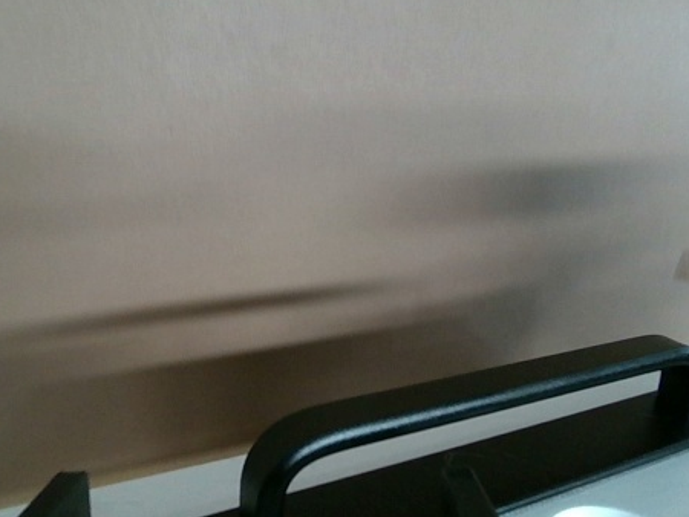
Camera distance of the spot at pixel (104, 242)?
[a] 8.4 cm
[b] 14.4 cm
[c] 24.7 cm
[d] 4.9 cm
c
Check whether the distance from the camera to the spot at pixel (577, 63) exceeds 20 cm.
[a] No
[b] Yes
b
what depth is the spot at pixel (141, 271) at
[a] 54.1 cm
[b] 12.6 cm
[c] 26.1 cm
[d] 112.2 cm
c
